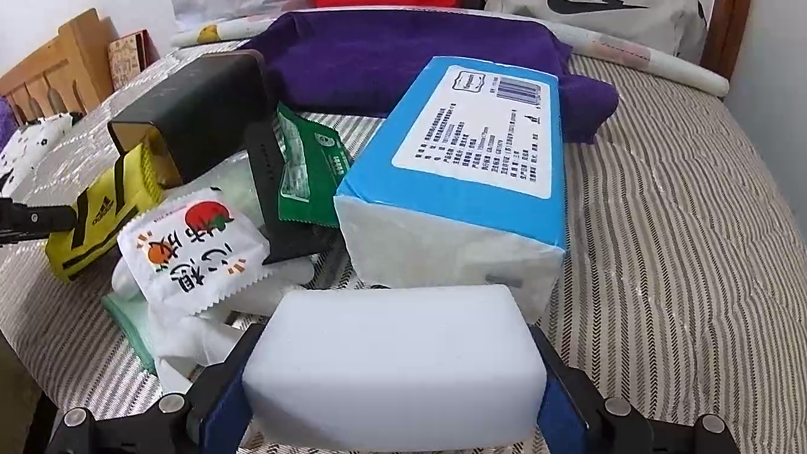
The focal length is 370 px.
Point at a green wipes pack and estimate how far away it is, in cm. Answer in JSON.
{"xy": [316, 159], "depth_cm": 21.2}
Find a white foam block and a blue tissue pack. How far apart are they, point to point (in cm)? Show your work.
White foam block: at (419, 369), depth ≈ 8.3 cm
Blue tissue pack: at (455, 194), depth ≈ 13.1 cm
Gap across the image ≈ 4.9 cm
Depth gap = 13.1 - 8.3 = 4.8 cm
Straight-line distance = √(gap across the image² + depth gap²) = √(4.9² + 4.8²) = 6.9 cm
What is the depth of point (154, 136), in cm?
19.9
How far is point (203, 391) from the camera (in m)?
0.07
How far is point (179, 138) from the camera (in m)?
0.21
